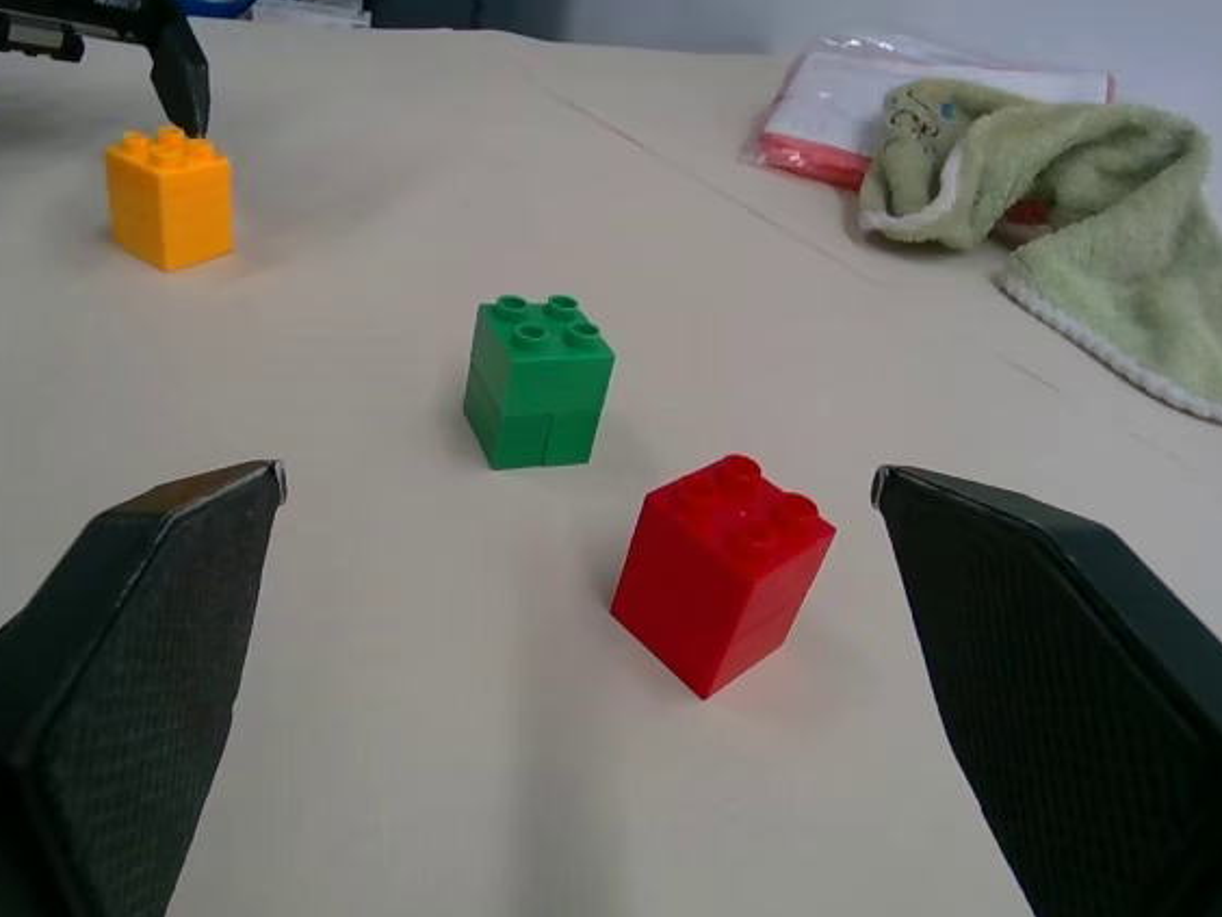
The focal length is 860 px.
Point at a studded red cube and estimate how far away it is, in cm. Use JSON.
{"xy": [724, 558], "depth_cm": 17.6}
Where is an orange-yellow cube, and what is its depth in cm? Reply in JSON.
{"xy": [165, 183], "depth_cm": 29.5}
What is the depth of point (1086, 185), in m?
0.48
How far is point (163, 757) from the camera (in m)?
0.07
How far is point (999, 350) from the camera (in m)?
0.39
